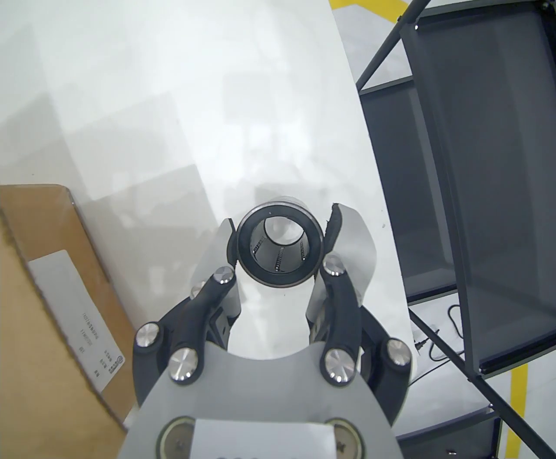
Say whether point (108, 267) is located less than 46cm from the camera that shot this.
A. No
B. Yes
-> B. Yes
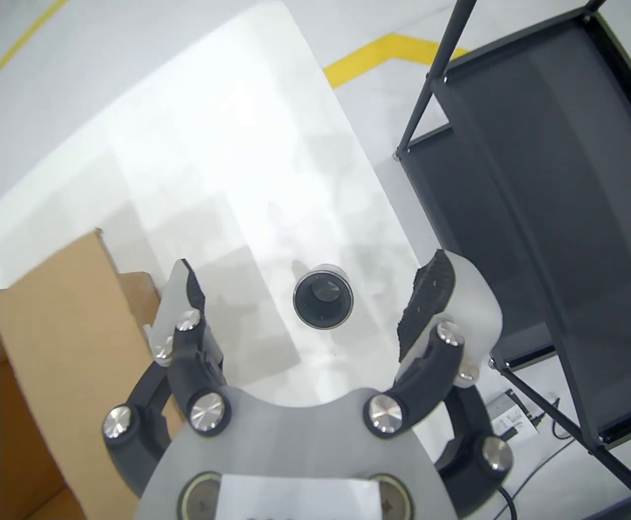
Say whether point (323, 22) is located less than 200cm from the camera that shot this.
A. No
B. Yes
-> B. Yes
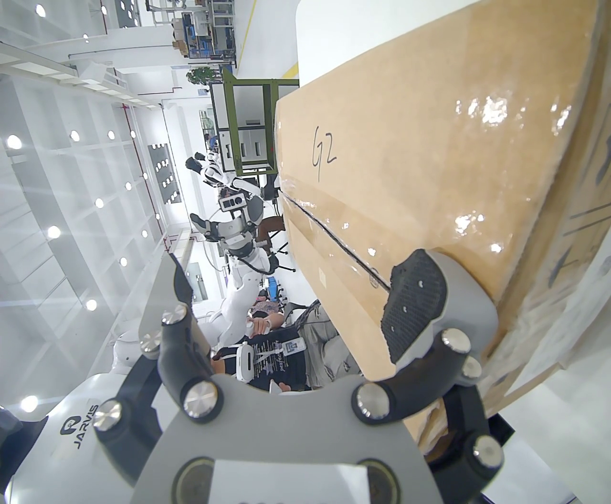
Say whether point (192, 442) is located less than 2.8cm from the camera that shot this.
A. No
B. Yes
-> A. No
